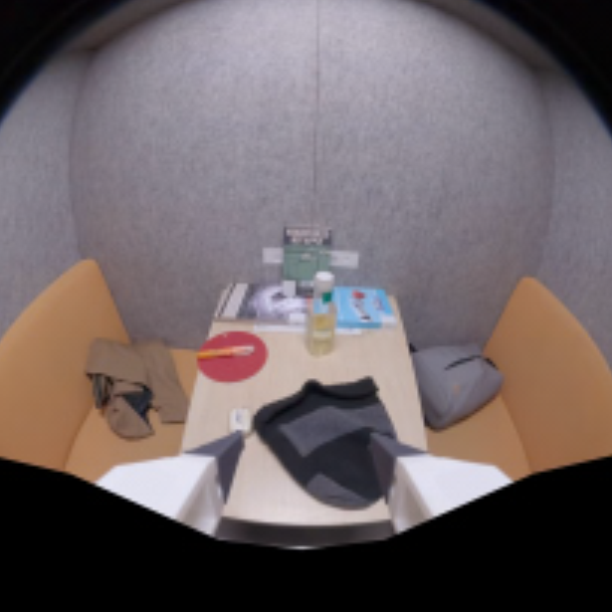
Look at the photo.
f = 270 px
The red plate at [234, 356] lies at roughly 60.6 cm from the camera.
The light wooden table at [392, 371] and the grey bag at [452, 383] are 29.7 cm apart.
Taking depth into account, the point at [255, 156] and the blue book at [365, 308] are 53.9 cm apart.
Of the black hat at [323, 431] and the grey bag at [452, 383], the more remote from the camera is the grey bag.
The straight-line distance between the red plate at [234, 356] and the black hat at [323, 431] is 29.3 cm.
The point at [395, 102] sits 50.3 cm from the camera.
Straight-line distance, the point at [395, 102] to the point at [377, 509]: 90.5 cm.
